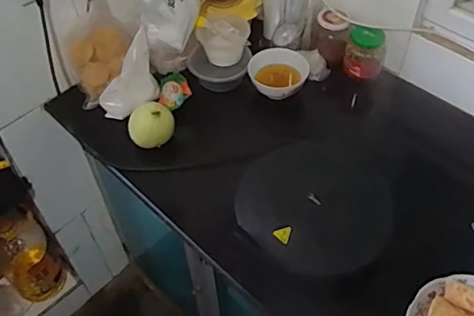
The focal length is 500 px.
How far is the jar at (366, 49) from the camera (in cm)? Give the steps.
Opposite edges: (363, 26), (363, 79)
True size ≈ 11.5 cm
Size in pixels = 79 - 26 = 53 px
Depth = focal length · true size / size in pixels = 500 · 11.5 / 53 = 108.5 cm
